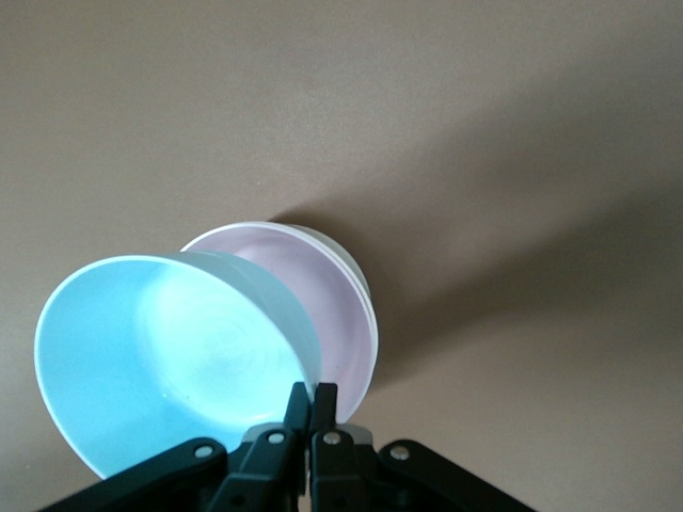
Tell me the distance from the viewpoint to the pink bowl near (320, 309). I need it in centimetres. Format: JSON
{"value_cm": 24.5}
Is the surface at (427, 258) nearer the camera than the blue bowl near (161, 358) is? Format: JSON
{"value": false}
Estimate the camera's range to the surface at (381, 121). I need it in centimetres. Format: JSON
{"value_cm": 22.2}
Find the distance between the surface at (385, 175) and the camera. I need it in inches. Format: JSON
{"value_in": 9.0}
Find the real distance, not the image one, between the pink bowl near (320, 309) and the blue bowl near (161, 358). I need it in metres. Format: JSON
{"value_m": 0.090}
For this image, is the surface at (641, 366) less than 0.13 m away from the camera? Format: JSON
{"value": false}
